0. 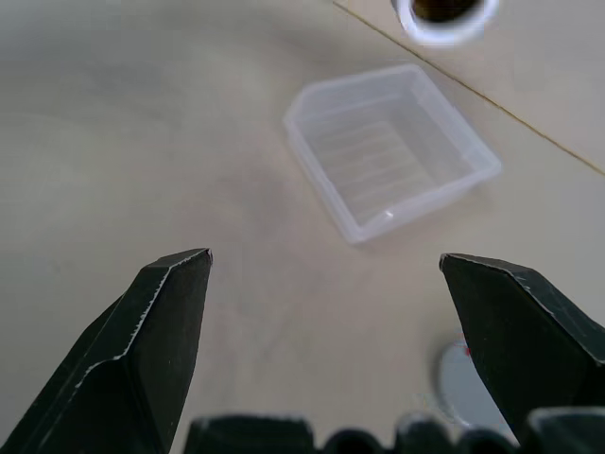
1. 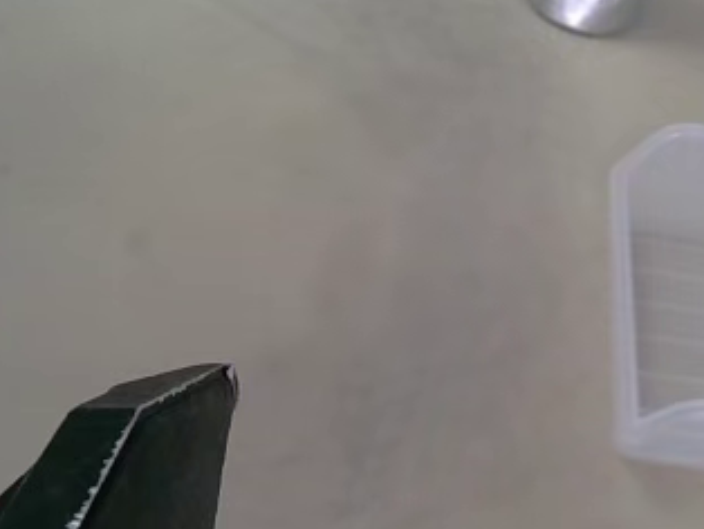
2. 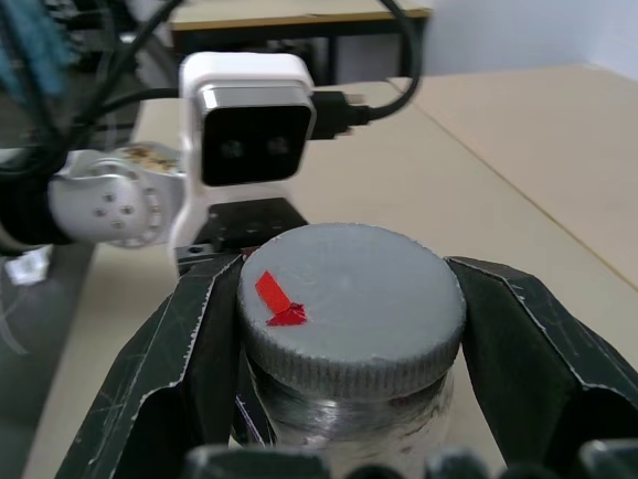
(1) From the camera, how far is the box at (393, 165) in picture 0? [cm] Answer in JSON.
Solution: {"result_cm": 27.2}
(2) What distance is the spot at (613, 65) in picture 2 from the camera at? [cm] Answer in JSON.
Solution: {"result_cm": 70.7}
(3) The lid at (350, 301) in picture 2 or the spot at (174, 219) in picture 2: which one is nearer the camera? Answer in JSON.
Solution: {"result": "lid at (350, 301) in picture 2"}
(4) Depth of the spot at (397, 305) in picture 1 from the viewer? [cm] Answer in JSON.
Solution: {"result_cm": 26.9}
